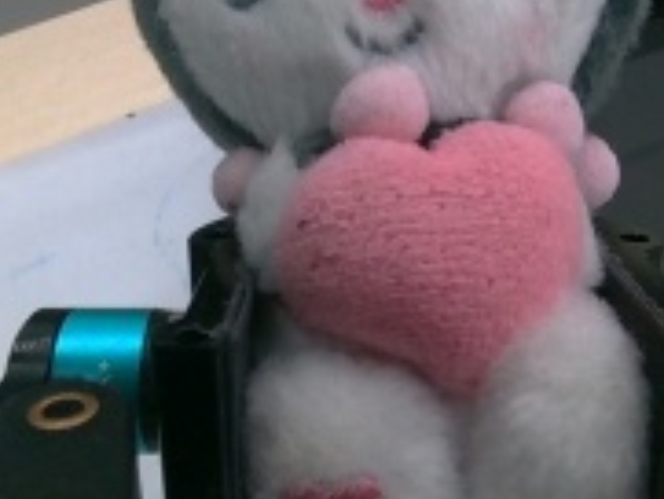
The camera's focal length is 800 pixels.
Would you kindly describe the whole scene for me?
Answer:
A white stuffed toy with a stitched smile holds a soft pink heart and sits in what looks like a dark holder or box. To its left are a shiny blue and black cylindrical object and a dark piece with a brass-coloured eyelet. Behind them are a white surface and a pale wood-coloured area.
Which is the far one, the surface at 493,185 or the surface at 67,218?
Answer:
The surface at 67,218 is farther.
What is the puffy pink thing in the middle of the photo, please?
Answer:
A plush heart
how far the surface at 258,155 from the surface at 177,266
Answer:
Roughly 190 millimeters in a straight line.
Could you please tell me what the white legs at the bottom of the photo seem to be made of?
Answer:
They seem to be made of soft, fluffy fabric like faux fur.
